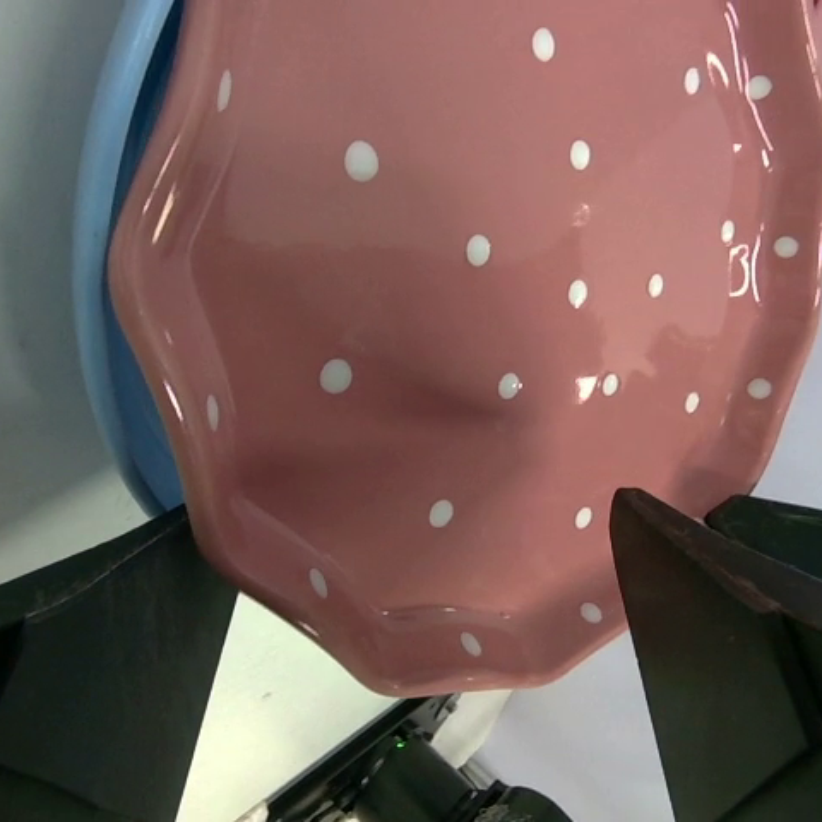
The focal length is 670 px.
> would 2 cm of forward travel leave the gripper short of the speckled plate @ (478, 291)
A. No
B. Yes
B
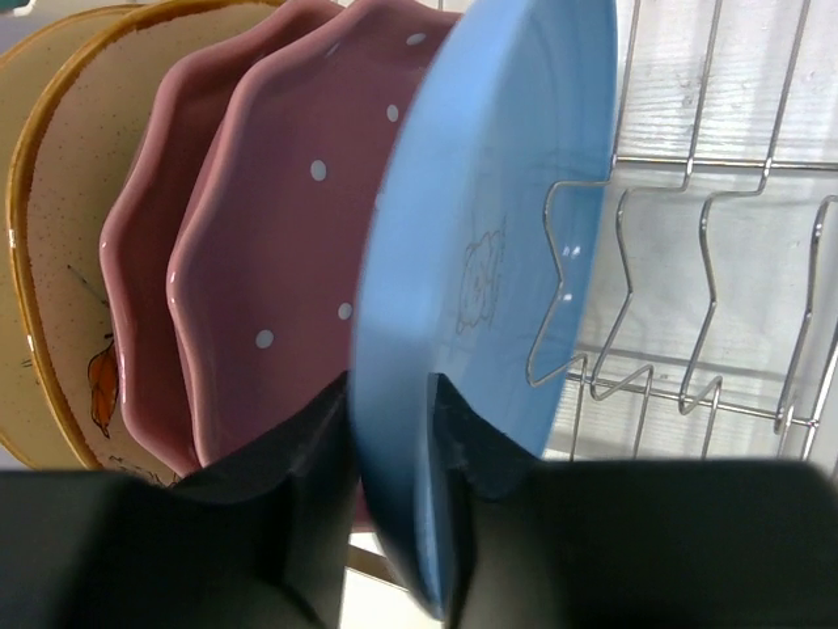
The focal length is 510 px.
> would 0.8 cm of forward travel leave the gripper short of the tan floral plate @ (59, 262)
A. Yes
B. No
A
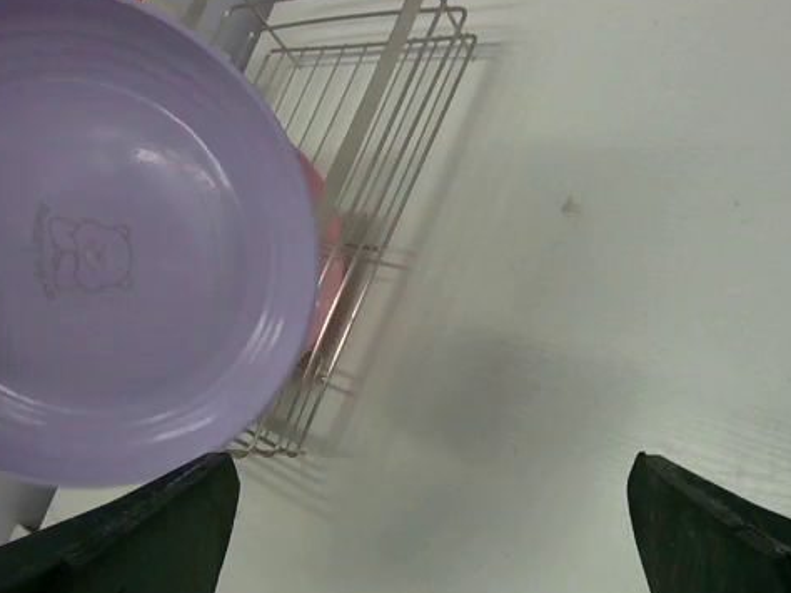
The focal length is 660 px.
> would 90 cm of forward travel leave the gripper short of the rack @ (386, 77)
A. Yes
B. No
B
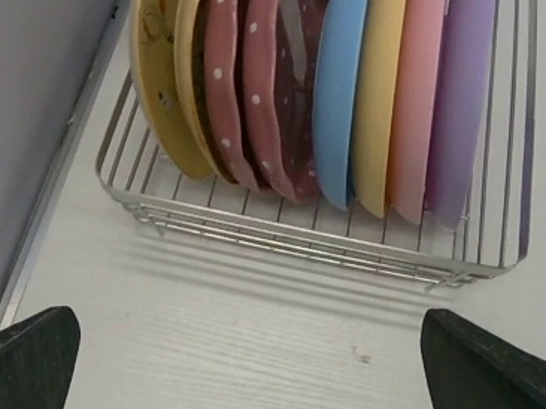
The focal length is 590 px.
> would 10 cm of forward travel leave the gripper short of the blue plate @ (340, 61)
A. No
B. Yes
B
